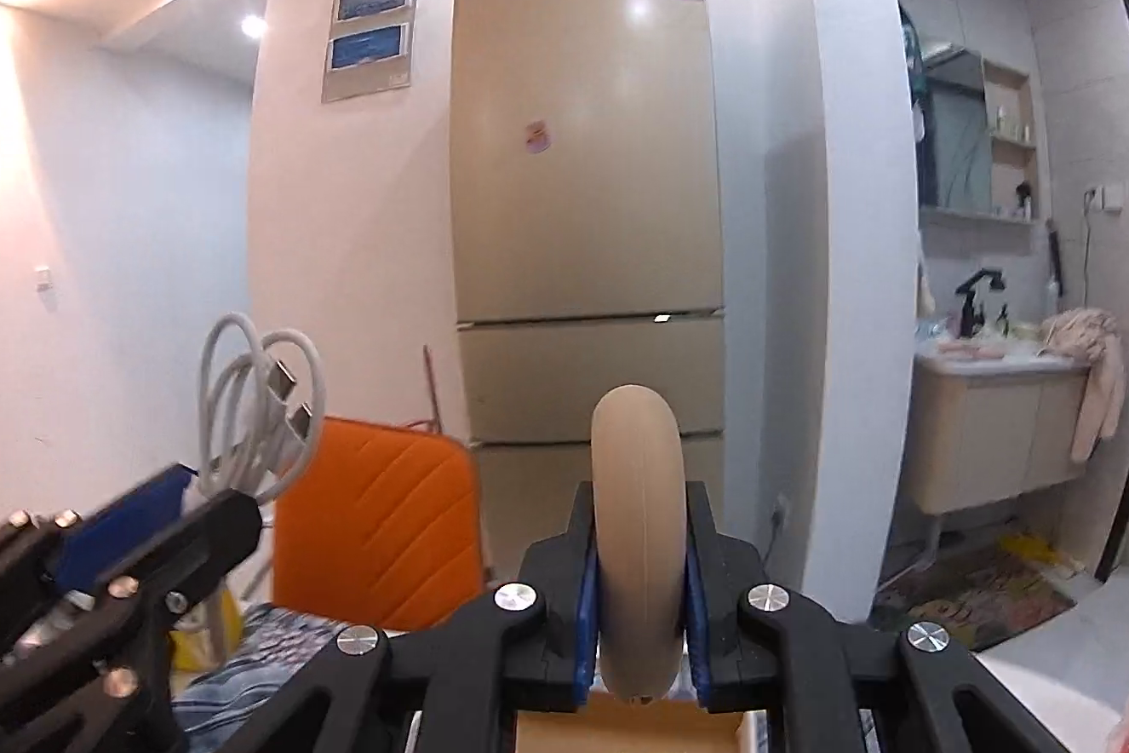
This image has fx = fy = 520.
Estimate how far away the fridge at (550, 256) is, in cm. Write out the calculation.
Physical size ≈ 51.1 cm
Edge pixels: (453, 262), (721, 247)
Size in the image = √((721 - 453)² + (262 - 247)²) = 268 px
Distance from the camera = focal length · physical size / size in the image = 520 · 51.1 / 268 = 99.1 cm
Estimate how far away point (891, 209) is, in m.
1.048
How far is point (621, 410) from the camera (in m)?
0.095
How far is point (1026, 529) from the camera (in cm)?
165.0
